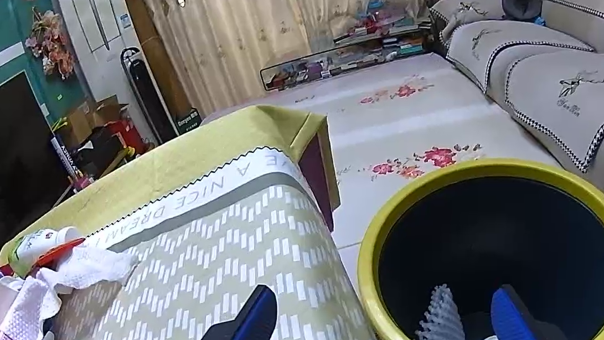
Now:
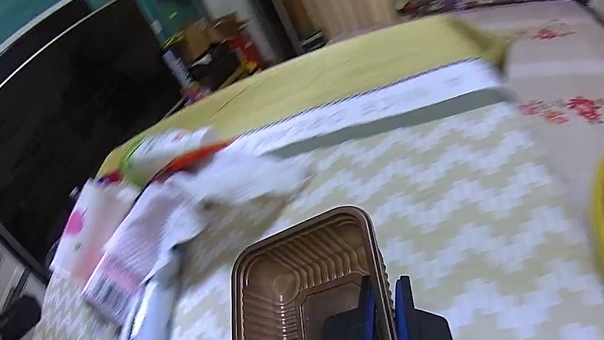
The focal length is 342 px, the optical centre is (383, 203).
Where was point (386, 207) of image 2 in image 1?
[178, 286]
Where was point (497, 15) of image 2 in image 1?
[359, 79]
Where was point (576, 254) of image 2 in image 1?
[299, 309]
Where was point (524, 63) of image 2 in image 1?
[381, 124]
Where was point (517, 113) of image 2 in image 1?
[284, 193]
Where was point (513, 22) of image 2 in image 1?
[374, 84]
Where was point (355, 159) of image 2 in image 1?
[166, 248]
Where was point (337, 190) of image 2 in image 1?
[151, 275]
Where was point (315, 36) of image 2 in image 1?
[191, 116]
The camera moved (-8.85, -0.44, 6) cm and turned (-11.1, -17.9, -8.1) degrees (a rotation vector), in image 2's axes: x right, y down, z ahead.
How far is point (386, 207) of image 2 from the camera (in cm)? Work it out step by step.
In image 1: (178, 286)
Lens distortion: too large to triangulate
Depth by eye ≈ 21.1 cm
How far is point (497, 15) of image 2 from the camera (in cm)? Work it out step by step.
In image 1: (359, 79)
Lens distortion: too large to triangulate
Depth by eye ≈ 177.3 cm
